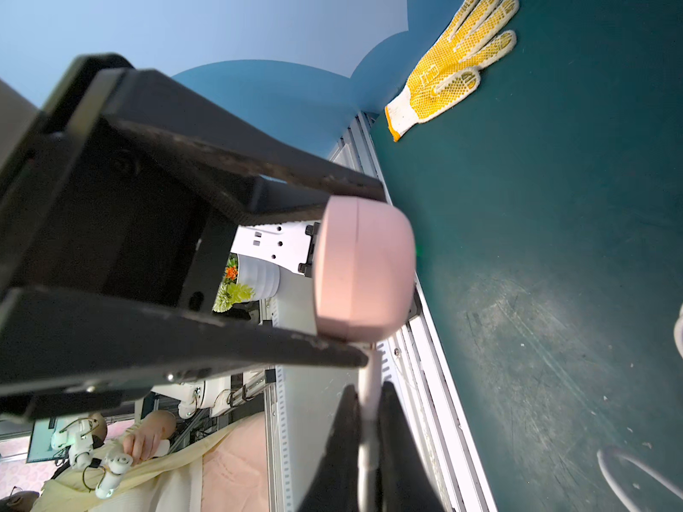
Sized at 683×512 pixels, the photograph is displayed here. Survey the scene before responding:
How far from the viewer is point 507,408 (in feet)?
0.985

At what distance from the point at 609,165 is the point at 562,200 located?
1.81 inches

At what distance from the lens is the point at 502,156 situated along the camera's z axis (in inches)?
13.06

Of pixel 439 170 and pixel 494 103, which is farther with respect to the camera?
pixel 439 170

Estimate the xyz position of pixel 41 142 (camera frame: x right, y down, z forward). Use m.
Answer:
(-0.080, -0.029, 0.082)

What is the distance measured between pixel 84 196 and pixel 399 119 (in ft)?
1.613

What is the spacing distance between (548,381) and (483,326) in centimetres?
7.8

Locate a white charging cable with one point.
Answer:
(370, 377)

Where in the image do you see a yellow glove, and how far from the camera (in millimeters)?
[449, 66], 410 millimeters

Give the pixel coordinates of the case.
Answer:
(362, 271)

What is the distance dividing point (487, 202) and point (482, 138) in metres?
0.083

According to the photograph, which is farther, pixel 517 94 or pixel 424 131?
pixel 424 131

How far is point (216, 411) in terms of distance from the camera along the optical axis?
0.977m

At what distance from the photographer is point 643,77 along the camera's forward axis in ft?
0.754

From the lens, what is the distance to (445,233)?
38.9 centimetres

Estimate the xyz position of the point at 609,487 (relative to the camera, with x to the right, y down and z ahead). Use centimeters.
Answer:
(22.1, 17.8, 23.0)

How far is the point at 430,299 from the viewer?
1.305ft

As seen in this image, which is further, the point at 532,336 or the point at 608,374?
the point at 532,336

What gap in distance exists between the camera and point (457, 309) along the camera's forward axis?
14.22 inches

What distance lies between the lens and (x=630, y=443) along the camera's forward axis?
0.221 m
